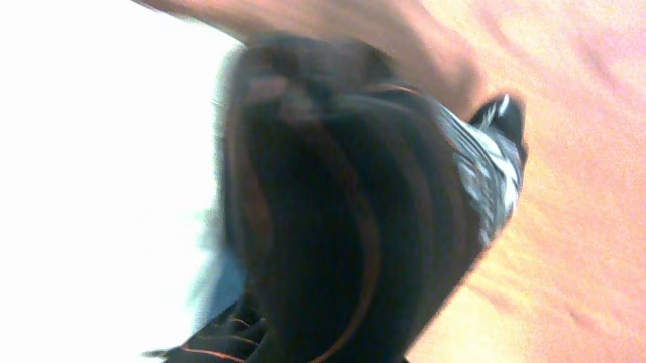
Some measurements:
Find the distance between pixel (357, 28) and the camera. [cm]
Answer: 28.0 centimetres
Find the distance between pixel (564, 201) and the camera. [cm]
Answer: 30.6 centimetres
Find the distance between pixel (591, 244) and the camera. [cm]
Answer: 31.0 centimetres
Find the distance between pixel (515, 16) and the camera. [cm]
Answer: 30.2 centimetres
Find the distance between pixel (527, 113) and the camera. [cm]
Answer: 30.2 centimetres
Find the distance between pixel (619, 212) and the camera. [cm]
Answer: 31.5 centimetres
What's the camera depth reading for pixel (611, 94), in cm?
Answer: 31.6 centimetres
